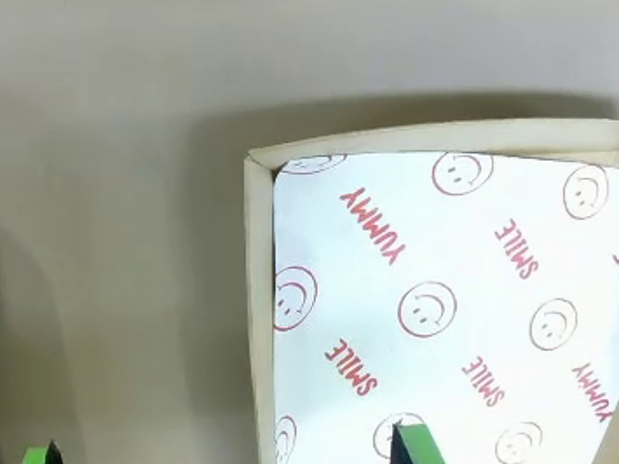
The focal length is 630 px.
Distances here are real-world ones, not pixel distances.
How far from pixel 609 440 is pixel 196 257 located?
16.3 cm

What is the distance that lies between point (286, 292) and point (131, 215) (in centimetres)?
4.8

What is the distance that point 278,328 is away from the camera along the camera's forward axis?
178 mm

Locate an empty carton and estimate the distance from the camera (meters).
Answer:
(471, 138), 0.163 meters

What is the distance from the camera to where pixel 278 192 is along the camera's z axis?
0.167m

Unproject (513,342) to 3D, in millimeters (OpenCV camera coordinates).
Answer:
(65, 35, 193)

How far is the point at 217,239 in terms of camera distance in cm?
17.0

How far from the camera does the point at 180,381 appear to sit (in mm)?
178

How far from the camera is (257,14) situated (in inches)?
6.17

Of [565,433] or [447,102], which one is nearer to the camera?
[447,102]

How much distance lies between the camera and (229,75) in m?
0.159

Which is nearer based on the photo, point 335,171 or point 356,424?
point 335,171

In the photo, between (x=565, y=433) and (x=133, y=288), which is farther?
(x=565, y=433)

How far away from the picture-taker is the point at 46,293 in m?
0.166

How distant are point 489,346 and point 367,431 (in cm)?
4.7

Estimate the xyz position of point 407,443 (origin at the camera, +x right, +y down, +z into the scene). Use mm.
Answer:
(21, 44, 127)

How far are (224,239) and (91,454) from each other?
0.266 feet

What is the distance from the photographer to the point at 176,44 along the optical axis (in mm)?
155
